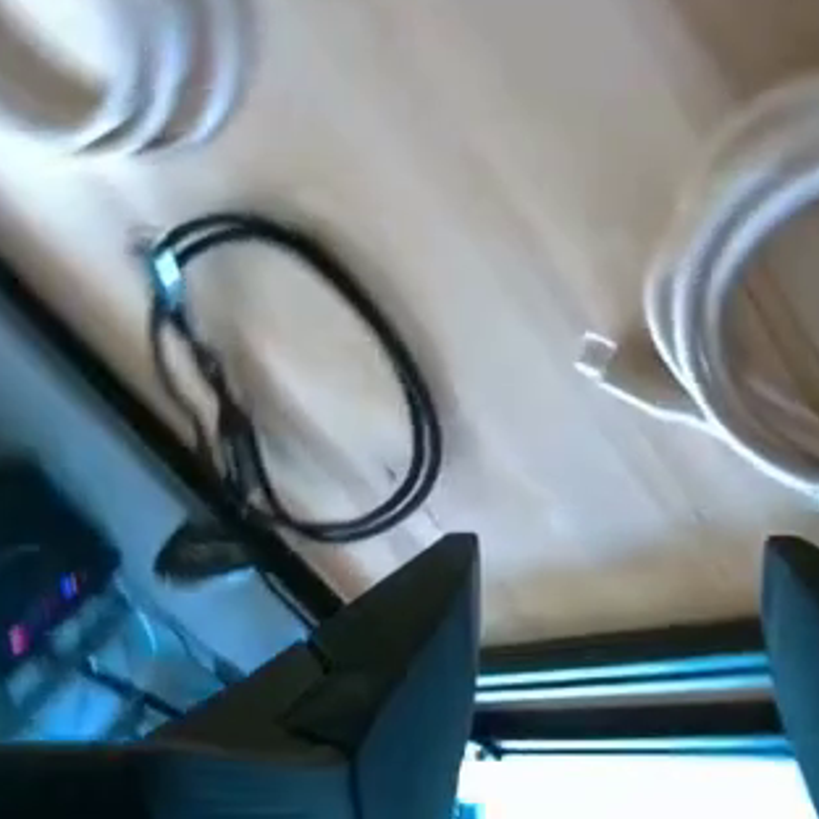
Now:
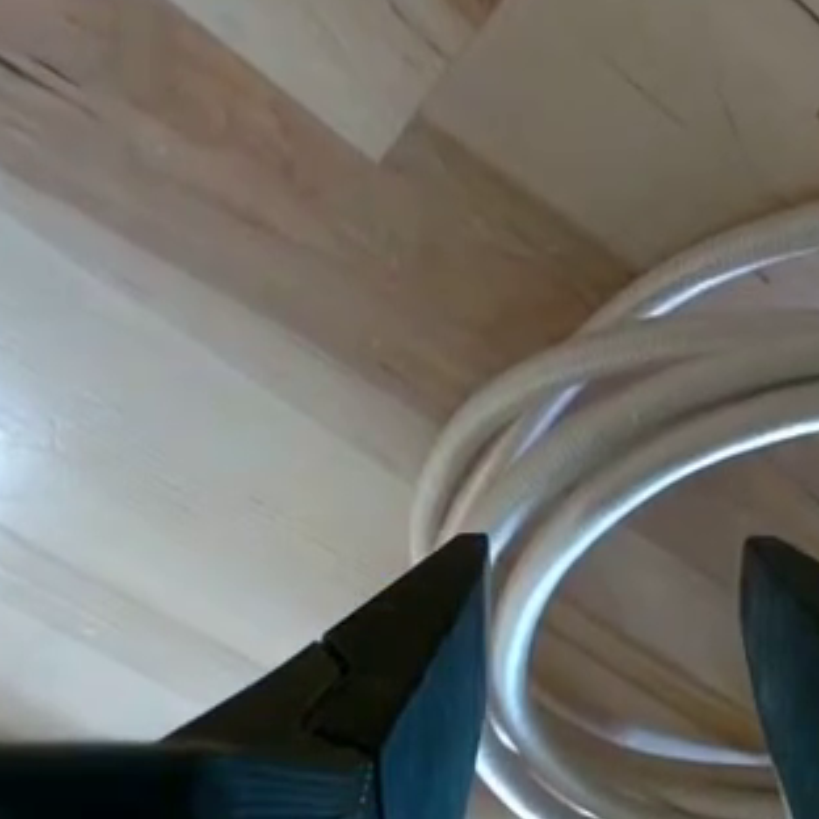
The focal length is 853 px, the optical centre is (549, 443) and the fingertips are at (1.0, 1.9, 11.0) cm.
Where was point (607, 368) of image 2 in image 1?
out of view
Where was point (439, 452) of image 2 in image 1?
[730, 125]
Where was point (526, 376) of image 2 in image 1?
[816, 86]
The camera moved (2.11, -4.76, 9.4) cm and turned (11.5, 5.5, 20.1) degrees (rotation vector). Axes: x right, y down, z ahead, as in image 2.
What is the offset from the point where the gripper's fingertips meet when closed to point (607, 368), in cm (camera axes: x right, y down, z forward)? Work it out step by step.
In image 1: out of view, so can't triangulate
Depth by eye ≈ 12.0 cm
Right of the camera = (x - centre x) × depth / focal length = (607 - 549) × 12.0 / 853 = 0.8 cm
Down from the camera = (y - centre y) × depth / focal length = (368 - 443) × 12.0 / 853 = -1.1 cm
Offset = (right, down, depth) - fingertips = (0.8, -1.1, 12.0) - (1.0, 1.9, 11.0) = (-0.2, -3.0, 1.0) cm
Between the fingers? no
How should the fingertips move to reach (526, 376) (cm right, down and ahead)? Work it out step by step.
In image 1: (816, 86)
Lens distortion: small
Corrected for the turn = (816, 86) rotated by (-11.5, -5.5, -20.1) degrees = (617, 226)
Disparity in y = 226 - 376 = -150 px
Pixels from centre = 226 - 443 = -217 px
Depth = (focal length × move down - pixels from centre × move ahead) / disparity = (853 × (-4.76) - (-217) × 9.4) / (-150) = (-4060.28 - (-2039.8)) / (-150) = -2020.48 / (-150) = 13.5 cm
Right of the camera = (x - centre x) × depth / focal length = (526 - 549) × 13.5 / 853 = -0.4 cm
Down from the camera = (y - centre y) × depth / focal length = (376 - 443) × 13.5 / 853 = -1.1 cm
Offset = (right, down, depth) - fingertips = (-0.4, -1.1, 13.5) - (1.0, 1.9, 11.0) = (-1.4, -3.0, 2.5) cm
Between the fingers? no
